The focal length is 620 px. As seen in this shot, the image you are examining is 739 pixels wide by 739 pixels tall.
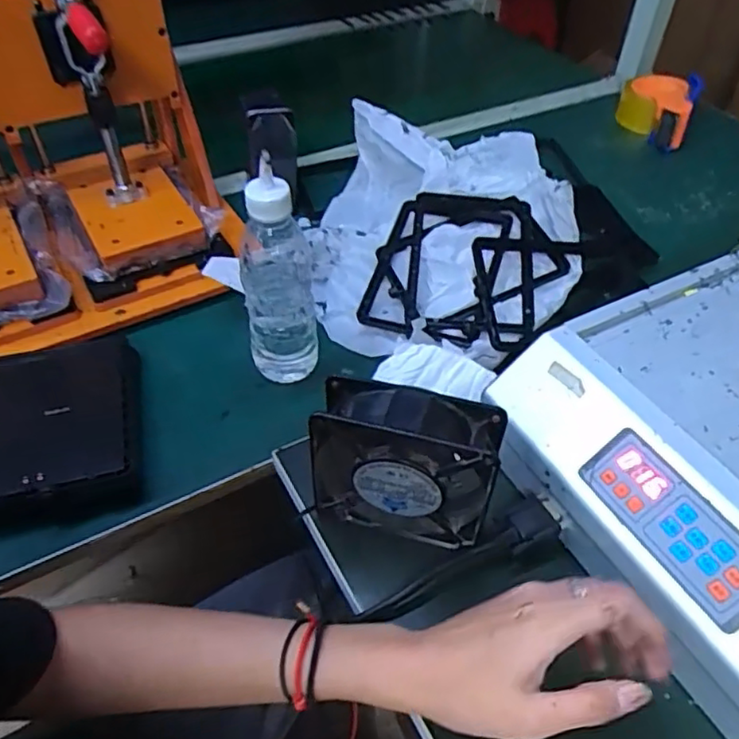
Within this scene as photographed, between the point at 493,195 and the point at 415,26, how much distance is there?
2.548 ft

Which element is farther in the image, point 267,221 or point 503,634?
point 267,221

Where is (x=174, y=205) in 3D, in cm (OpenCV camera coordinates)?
(-20.2, -17.0, 65.2)

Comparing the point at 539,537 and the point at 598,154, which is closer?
the point at 539,537

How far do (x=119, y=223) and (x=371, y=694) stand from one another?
506mm

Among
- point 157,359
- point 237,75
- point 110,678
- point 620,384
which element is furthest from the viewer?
point 237,75

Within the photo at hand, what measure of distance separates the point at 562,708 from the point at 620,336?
246 millimetres

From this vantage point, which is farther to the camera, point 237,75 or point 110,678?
point 237,75

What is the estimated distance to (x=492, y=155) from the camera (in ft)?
2.19

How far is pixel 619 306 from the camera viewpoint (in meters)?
0.46

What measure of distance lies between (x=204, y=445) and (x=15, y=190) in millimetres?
373

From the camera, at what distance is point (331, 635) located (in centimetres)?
36.0

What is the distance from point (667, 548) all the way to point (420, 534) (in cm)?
16.6

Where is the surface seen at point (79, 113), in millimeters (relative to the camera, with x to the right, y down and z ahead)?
(-279, -247, 607)

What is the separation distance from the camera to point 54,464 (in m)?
0.47

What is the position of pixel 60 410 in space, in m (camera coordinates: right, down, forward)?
(-0.251, 0.033, 0.511)

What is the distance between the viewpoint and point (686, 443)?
374mm

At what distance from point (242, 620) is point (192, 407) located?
0.23 metres

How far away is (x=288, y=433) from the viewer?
524mm

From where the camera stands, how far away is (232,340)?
0.62m

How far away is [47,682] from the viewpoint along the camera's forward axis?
1.180 feet

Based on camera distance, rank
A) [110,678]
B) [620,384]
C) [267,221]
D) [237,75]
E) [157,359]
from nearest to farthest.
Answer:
[110,678] → [620,384] → [267,221] → [157,359] → [237,75]

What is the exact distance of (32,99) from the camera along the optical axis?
22.87 inches
